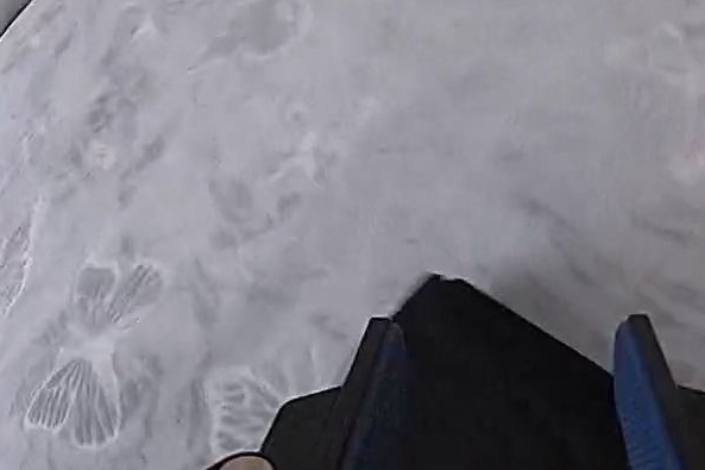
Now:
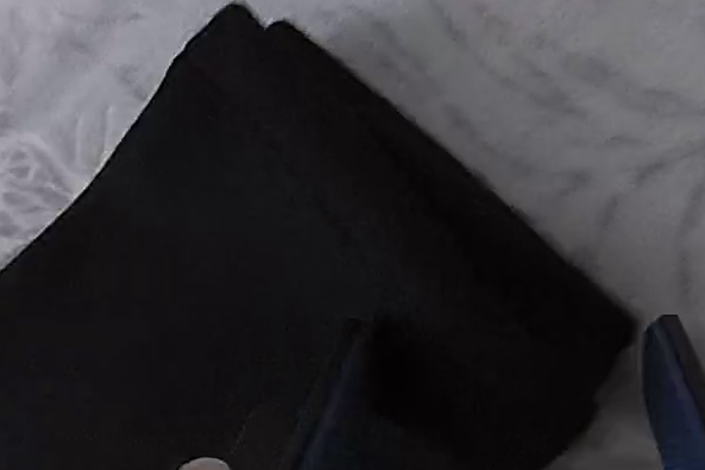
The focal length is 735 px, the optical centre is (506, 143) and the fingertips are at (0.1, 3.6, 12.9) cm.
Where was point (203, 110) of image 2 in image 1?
[406, 354]
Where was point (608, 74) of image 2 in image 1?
[694, 294]
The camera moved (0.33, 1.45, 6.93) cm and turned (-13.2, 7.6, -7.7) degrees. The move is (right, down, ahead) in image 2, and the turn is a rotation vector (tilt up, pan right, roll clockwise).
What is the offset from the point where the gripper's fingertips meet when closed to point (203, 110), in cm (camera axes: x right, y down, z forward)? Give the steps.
In image 1: (406, 354)
Lens distortion: too large to triangulate
Depth by eye: about 15.9 cm
Right of the camera: about -7.0 cm
Down from the camera: about -0.8 cm
Offset = (right, down, depth) - fingertips = (-7.0, -0.8, 15.9) - (0.1, 3.6, 12.9) = (-7.1, -4.4, 3.0) cm
Between the fingers? no
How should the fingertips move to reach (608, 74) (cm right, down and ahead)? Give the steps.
In image 1: (694, 294)
Lens distortion: too large to triangulate
Depth by eye: about 15.1 cm
Right of the camera = (x - centre x) * depth / focal length = (608 - 506) * 15.1 / 735 = 2.1 cm
Down from the camera = (y - centre y) * depth / focal length = (74 - 143) * 15.1 / 735 = -1.4 cm
Offset = (right, down, depth) - fingertips = (2.1, -1.4, 15.1) - (0.1, 3.6, 12.9) = (2.0, -5.0, 2.2) cm
Between the fingers? no
